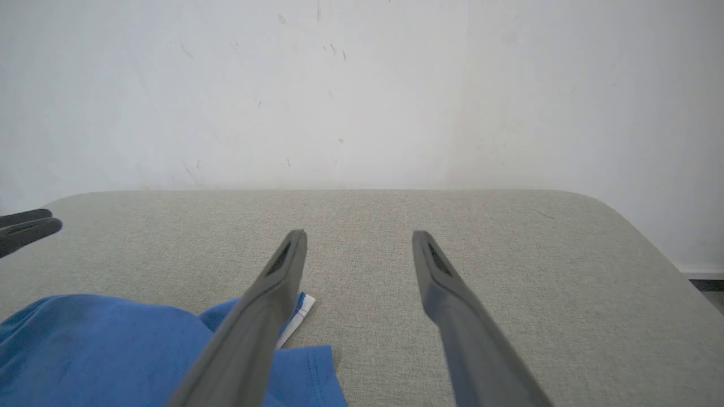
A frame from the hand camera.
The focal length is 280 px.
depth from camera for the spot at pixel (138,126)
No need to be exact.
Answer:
approximately 24in
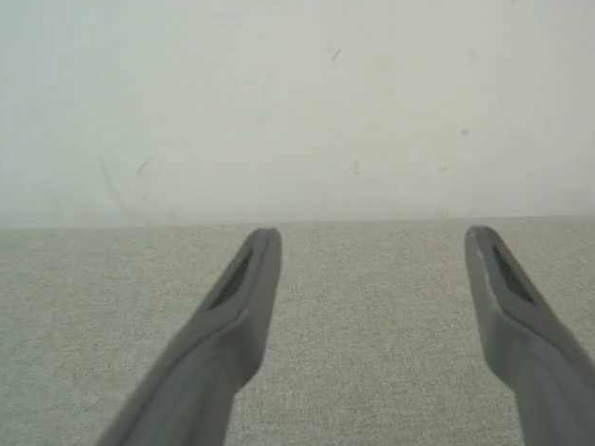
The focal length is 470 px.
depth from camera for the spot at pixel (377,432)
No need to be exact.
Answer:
approximately 9in
